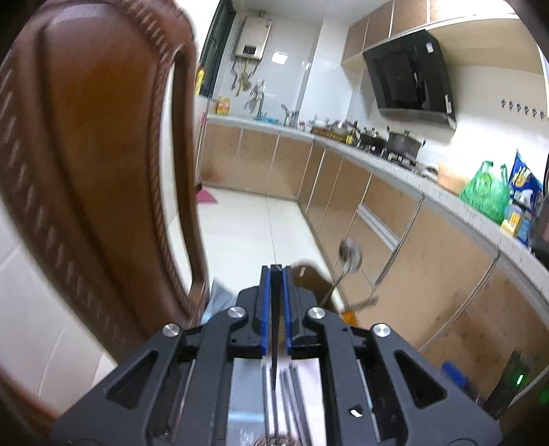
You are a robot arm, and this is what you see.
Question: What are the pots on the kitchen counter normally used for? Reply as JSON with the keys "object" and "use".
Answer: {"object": "pots", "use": "cooking food"}

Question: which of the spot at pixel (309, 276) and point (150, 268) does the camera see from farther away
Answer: spot at pixel (309, 276)

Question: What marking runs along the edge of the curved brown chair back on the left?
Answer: A line of stitching runs along its edge.

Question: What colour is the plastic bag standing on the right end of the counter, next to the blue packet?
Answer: The plastic bag is green.

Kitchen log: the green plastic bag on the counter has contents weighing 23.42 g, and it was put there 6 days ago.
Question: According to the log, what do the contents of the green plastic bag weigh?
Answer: 23.42 g

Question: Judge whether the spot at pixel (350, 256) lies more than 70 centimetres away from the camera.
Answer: No

